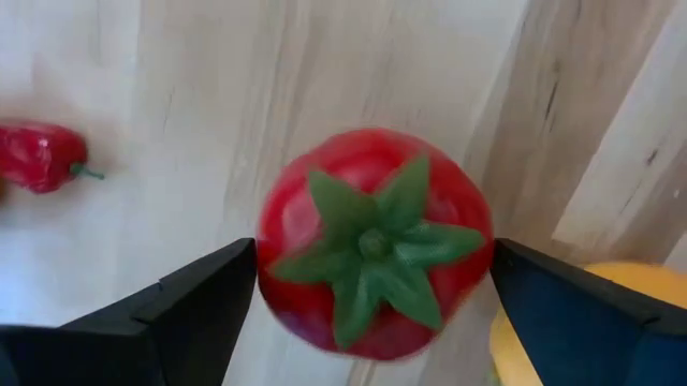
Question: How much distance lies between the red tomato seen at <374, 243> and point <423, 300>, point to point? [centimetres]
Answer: ~1.6 cm.

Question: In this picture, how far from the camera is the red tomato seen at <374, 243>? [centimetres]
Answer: ~7.4 cm.

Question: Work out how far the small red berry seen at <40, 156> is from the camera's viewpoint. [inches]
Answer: ~5.1 in.

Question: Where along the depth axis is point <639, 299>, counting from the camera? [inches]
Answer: ~2.6 in.

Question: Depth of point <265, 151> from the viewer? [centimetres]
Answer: ~13.3 cm.

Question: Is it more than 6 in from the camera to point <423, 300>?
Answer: No.

